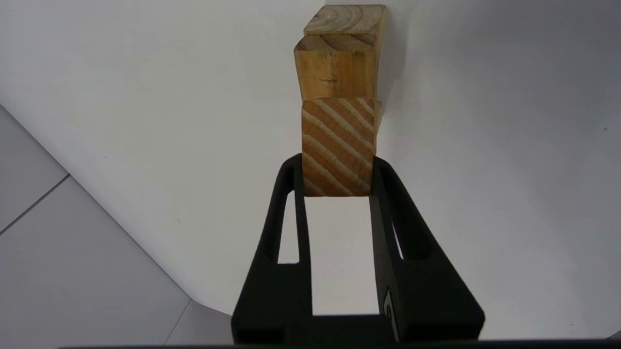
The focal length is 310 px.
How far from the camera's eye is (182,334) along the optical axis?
69.5cm

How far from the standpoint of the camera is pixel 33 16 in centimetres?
21.7

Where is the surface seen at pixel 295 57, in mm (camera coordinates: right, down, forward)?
(-8, -46, 118)

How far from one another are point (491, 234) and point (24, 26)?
1.204 ft

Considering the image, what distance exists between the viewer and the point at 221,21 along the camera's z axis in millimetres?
168

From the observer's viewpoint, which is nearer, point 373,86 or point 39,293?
point 373,86

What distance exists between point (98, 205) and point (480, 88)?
20.21 inches

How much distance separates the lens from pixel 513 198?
0.186 m

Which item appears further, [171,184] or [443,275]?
[171,184]

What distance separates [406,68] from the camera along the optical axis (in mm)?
152

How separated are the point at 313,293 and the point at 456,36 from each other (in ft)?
1.175

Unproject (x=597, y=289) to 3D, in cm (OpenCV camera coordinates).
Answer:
(19.7, 7.8, 21.7)

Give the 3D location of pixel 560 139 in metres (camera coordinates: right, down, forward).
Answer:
(0.119, -0.019, 0.150)

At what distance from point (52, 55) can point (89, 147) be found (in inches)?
4.65

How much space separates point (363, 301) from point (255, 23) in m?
0.326

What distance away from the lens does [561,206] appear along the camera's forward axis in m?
0.177

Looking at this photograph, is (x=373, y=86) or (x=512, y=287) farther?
(x=512, y=287)

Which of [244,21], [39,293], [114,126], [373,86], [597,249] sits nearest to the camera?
[373,86]

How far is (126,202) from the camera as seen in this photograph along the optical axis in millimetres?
416

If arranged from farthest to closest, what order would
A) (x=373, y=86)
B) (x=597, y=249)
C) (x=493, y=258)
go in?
1. (x=493, y=258)
2. (x=597, y=249)
3. (x=373, y=86)

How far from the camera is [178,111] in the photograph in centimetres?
23.7

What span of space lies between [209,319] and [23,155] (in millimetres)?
571

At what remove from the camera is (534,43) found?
126 millimetres
